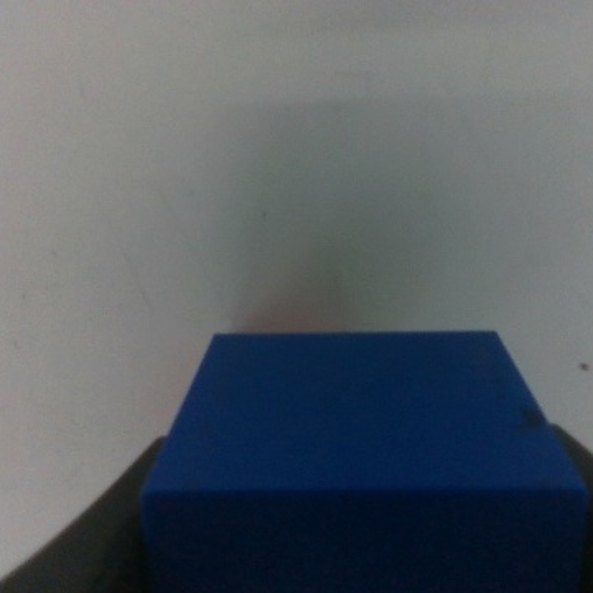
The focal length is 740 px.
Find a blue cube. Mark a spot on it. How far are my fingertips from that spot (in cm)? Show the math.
Where the fingertips would meet: pixel (360, 491), depth: about 11.9 cm
Blue cube: pixel (363, 471), depth: about 14.0 cm
Ahead = object depth - fingertip depth = 14.0 - 11.9 = 2.1 cm
Right of the fingertips: about 0.1 cm
Down from the fingertips: about 0.2 cm
Distance = sqrt(ahead^2 + right^2 + down^2) = sqrt(2.1^2 + 0.1^2 + 0.2^2) = 2.1 cm
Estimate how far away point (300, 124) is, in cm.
30.3
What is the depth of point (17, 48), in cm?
28.8
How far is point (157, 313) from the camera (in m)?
0.29
